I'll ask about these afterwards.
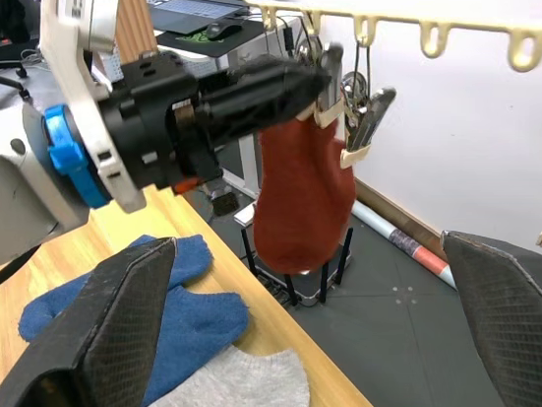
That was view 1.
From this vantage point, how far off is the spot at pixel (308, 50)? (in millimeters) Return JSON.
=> {"estimate_mm": 197}
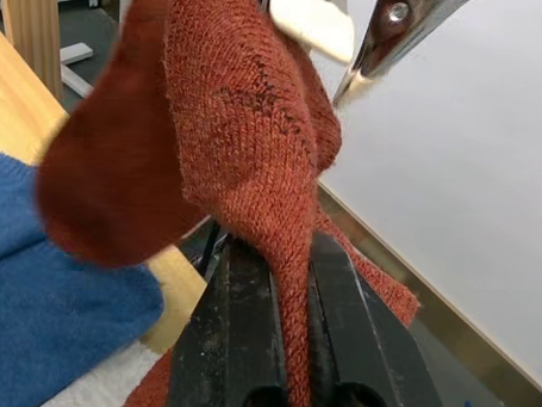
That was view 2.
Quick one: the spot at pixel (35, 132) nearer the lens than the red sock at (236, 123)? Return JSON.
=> {"estimate": false}
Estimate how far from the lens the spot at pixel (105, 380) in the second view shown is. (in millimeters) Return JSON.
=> {"estimate_mm": 224}
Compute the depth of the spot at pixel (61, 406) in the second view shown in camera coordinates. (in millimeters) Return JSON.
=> {"estimate_mm": 211}
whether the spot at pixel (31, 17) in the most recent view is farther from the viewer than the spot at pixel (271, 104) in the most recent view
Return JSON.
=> {"estimate": true}
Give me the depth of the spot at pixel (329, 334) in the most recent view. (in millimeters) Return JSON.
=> {"estimate_mm": 63}
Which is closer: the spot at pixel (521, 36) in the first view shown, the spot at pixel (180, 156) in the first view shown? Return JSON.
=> {"estimate": "spot at pixel (521, 36) in the first view shown"}
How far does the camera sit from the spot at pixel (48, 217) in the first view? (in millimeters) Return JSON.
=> {"estimate_mm": 174}
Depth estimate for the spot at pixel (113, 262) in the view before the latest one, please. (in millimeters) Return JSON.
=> {"estimate_mm": 80}
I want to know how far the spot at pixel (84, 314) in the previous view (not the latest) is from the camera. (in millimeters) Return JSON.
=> {"estimate_mm": 66}
